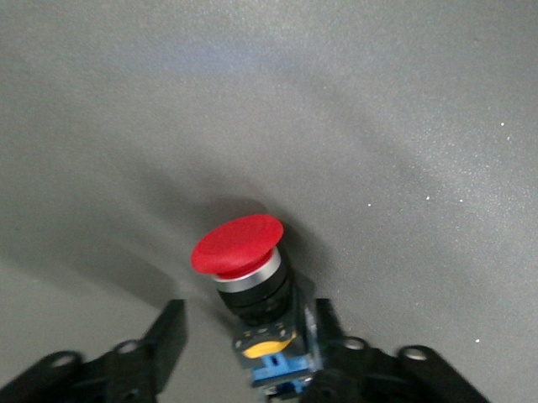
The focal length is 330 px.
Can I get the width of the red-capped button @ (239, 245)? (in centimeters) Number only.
3.7
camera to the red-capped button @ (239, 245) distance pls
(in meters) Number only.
0.119
